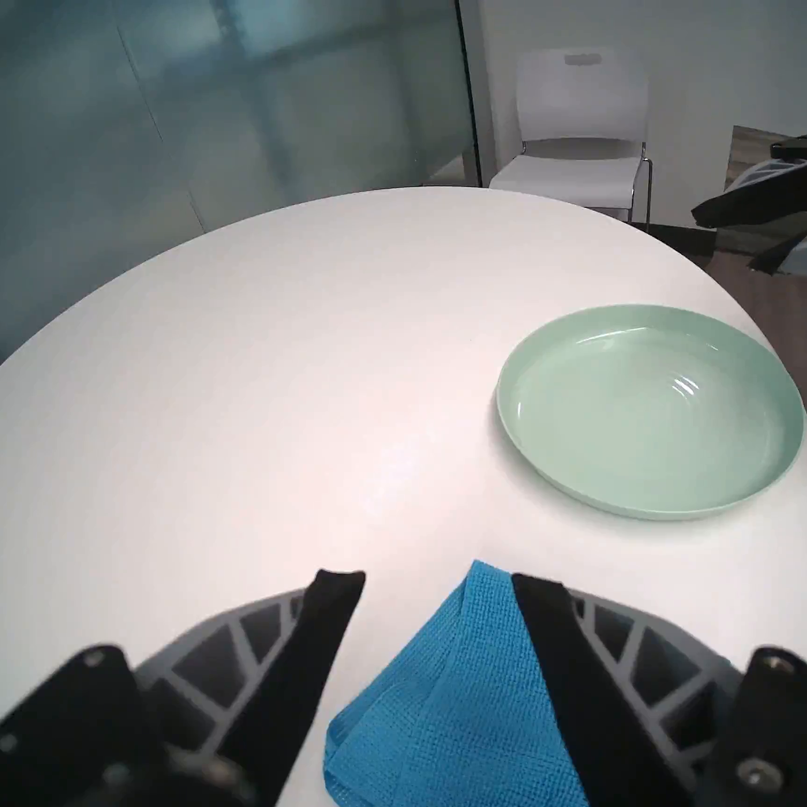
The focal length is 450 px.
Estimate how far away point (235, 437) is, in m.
0.336
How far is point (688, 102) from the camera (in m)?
1.391
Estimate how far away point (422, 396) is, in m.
0.331
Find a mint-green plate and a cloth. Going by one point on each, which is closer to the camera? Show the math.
Mint-green plate: at (651, 411), depth: about 28.7 cm
Cloth: at (447, 759), depth: about 16.4 cm
Depths: 16.4 < 28.7
Answer: cloth
